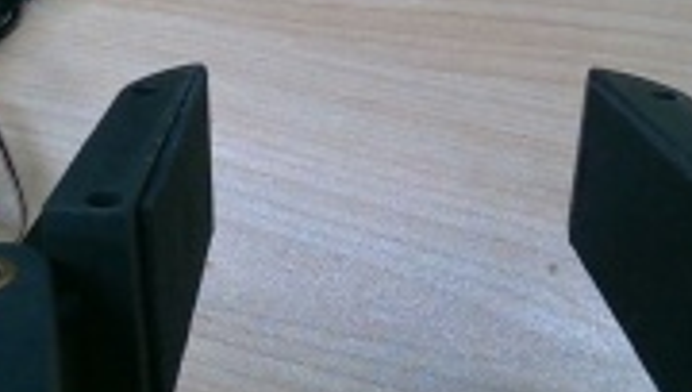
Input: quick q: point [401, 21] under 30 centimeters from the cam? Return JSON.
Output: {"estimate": true}
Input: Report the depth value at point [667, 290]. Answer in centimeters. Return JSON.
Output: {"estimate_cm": 8.5}
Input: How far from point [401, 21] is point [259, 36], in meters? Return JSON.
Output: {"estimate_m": 0.030}
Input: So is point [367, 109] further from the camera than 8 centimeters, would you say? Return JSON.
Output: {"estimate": true}
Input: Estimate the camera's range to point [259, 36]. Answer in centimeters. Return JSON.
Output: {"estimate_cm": 17.2}
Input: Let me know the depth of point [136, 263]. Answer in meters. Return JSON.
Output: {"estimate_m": 0.073}
